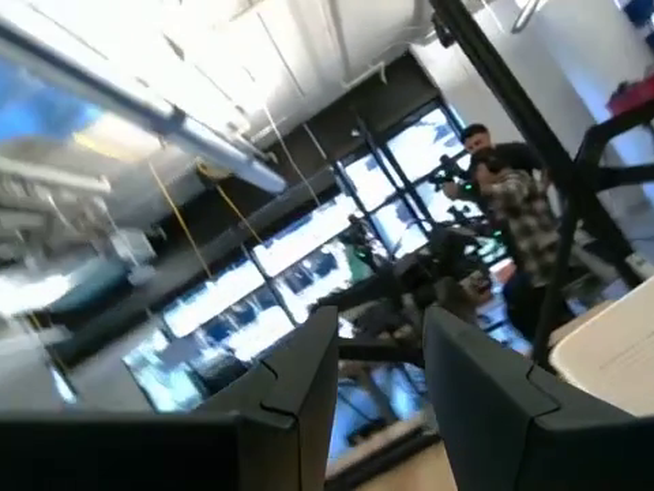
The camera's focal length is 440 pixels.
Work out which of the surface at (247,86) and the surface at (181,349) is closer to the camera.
The surface at (247,86) and the surface at (181,349) differ in depth, and the closer of them is the surface at (247,86).
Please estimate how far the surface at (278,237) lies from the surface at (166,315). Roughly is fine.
Straight-line distance, the surface at (278,237) to the surface at (166,315): 1.3m.
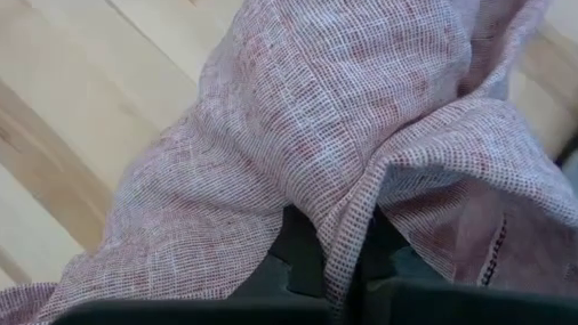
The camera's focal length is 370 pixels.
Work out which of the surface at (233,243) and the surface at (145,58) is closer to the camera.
The surface at (233,243) and the surface at (145,58) differ in depth, and the closer of them is the surface at (233,243).
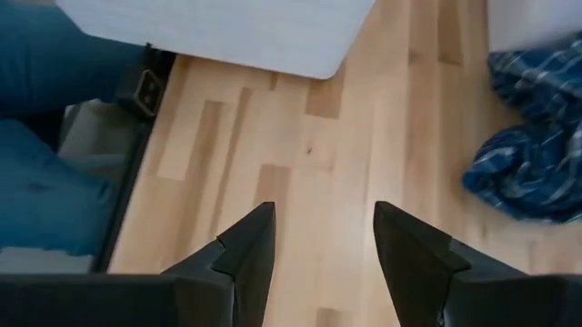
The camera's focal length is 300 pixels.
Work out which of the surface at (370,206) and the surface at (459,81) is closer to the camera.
The surface at (370,206) and the surface at (459,81) differ in depth, and the closer of them is the surface at (370,206).
